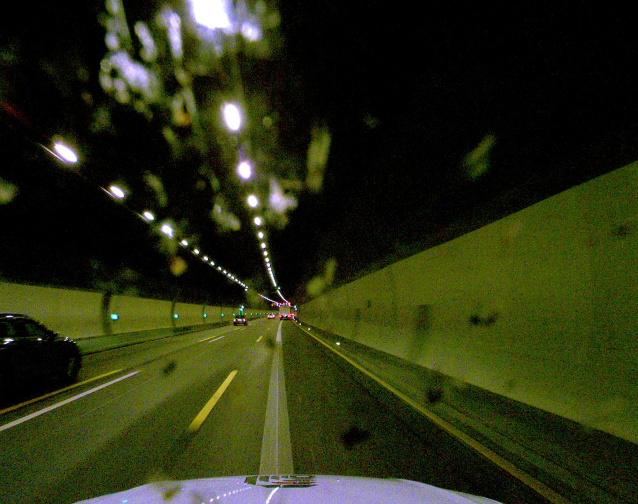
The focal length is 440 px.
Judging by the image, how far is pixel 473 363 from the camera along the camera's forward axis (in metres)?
8.68

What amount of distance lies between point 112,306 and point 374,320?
2264 centimetres

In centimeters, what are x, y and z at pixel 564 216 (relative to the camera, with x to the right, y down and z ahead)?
(328, -43, 642)

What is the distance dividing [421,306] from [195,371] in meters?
6.44

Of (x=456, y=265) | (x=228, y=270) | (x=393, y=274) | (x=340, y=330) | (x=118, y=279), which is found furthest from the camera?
(x=228, y=270)

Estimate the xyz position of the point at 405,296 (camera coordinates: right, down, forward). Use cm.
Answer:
(263, 143, 1395)

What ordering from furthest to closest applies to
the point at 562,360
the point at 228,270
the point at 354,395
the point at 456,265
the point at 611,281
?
the point at 228,270 > the point at 456,265 > the point at 354,395 > the point at 562,360 > the point at 611,281

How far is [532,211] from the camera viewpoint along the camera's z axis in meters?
7.07

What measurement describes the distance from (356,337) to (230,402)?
14456 mm

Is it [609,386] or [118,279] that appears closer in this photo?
[609,386]

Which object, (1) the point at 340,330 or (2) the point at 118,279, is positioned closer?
(1) the point at 340,330

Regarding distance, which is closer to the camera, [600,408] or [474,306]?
[600,408]

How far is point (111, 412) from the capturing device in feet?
20.3

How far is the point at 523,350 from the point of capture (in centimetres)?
720

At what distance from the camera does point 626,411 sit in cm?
494

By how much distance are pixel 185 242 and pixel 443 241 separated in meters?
28.2

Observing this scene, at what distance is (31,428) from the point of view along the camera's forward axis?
5.18m

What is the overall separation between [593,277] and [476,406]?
2290mm

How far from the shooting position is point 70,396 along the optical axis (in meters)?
7.37

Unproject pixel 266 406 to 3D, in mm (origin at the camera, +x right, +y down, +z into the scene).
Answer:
(-882, 2484, 6780)

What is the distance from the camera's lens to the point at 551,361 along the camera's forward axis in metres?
6.45

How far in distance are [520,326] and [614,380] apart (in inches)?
85.6

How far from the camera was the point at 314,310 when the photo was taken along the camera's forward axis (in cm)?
5039
